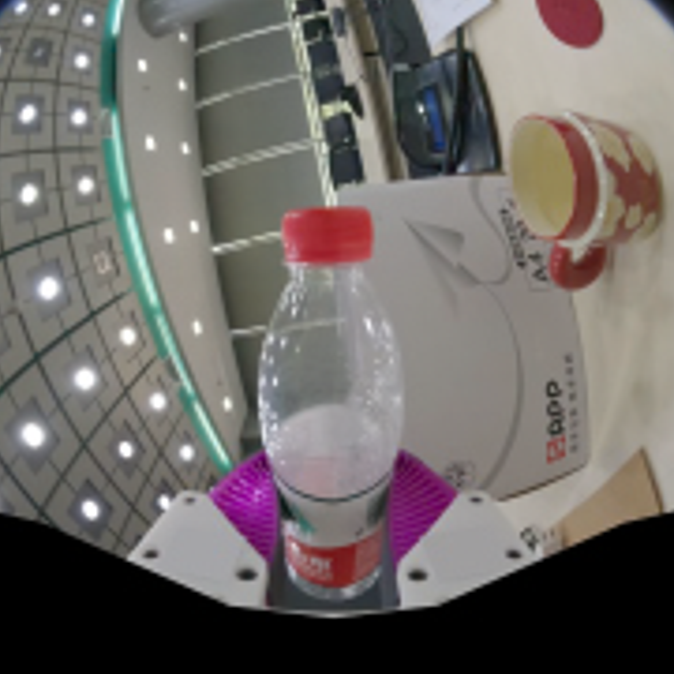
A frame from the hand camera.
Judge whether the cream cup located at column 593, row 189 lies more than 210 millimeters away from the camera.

Nope.

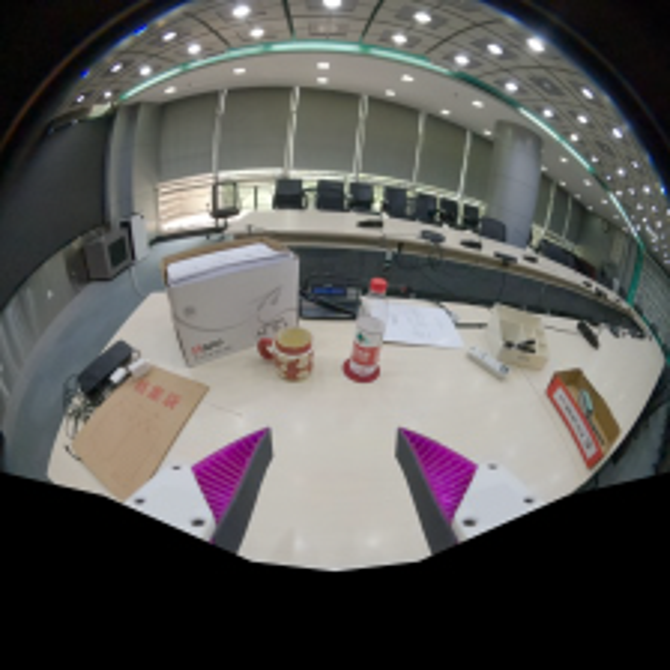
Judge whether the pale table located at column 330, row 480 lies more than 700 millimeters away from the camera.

Nope.

